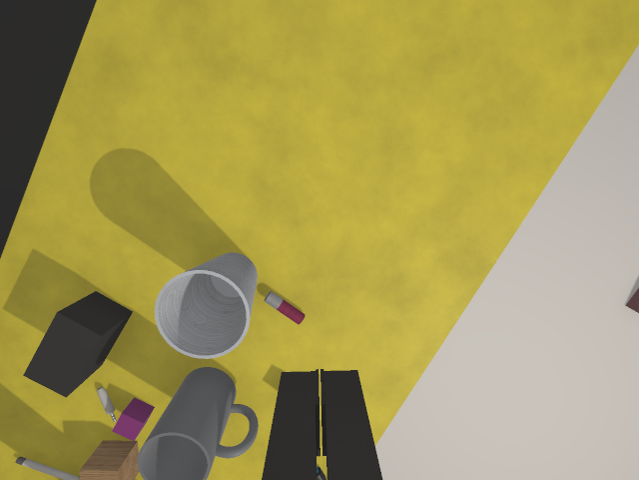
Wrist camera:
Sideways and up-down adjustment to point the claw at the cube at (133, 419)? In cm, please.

21.8 cm to the left, 19.3 cm down

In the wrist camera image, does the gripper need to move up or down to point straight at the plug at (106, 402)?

down

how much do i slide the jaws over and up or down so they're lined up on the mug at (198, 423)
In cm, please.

11.7 cm to the left, 15.1 cm down

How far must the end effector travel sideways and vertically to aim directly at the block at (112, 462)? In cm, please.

24.6 cm to the left, 24.7 cm down

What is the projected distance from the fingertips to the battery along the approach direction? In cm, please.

25.1 cm

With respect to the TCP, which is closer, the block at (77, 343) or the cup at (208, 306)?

the cup

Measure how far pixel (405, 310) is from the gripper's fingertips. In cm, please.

29.5 cm

